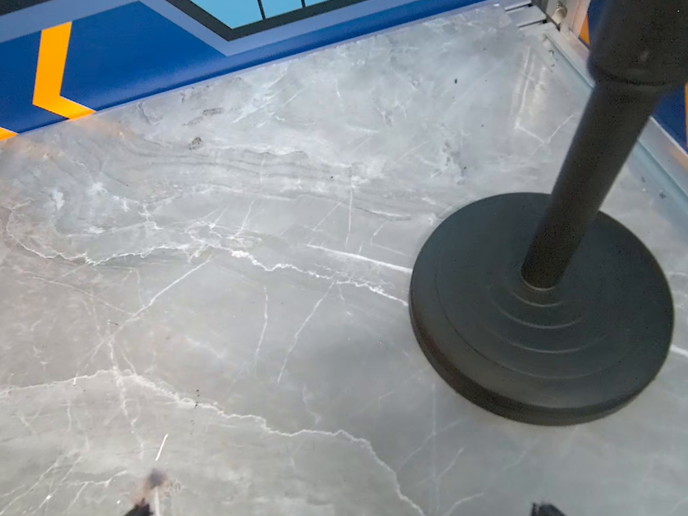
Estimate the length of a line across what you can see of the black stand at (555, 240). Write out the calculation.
Real size ≈ 13.2 cm
Endpoints: (517, 419), (607, 7)
Size in the image = √((607 − 517)² + (419 − 7)²) = 422 px
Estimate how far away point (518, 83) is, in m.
0.274
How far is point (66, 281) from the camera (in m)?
0.252
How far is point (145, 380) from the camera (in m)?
0.206
